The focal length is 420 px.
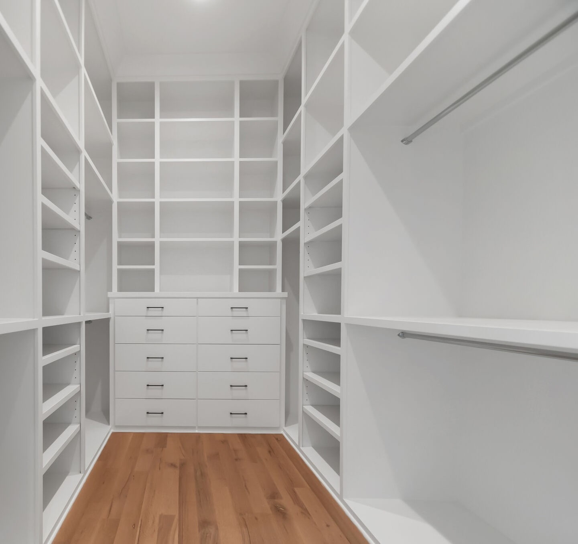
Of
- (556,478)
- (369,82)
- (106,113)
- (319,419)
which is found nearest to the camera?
(556,478)

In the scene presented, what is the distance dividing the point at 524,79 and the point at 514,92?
0.26 feet

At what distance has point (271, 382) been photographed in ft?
8.97

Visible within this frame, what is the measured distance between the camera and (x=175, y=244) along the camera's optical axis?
3076 mm

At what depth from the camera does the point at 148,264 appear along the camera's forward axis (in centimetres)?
319

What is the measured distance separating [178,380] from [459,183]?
202 centimetres

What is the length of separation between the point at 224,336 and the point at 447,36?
6.94 feet

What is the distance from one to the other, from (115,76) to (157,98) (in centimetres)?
32

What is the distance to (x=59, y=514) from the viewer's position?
1.50 metres

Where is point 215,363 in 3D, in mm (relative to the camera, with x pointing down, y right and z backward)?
(588, -475, -2715)

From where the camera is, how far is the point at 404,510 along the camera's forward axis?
1.53m

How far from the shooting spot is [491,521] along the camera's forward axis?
1.42m

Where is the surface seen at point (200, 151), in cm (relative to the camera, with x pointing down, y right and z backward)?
(-92, -68, -323)

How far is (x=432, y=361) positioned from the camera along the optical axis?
64.2 inches

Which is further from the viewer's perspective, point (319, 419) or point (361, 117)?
point (319, 419)

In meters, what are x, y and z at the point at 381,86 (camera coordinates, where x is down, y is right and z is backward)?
(-0.68, 0.34, -1.53)

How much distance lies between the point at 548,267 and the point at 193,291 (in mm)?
2330

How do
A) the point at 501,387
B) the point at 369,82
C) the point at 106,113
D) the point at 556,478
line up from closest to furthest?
the point at 556,478 → the point at 501,387 → the point at 369,82 → the point at 106,113

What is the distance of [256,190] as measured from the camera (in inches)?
128

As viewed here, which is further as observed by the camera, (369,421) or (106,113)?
(106,113)

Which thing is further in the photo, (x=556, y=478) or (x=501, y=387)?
(x=501, y=387)

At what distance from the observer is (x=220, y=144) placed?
10.6 ft

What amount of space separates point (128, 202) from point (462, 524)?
8.72 ft
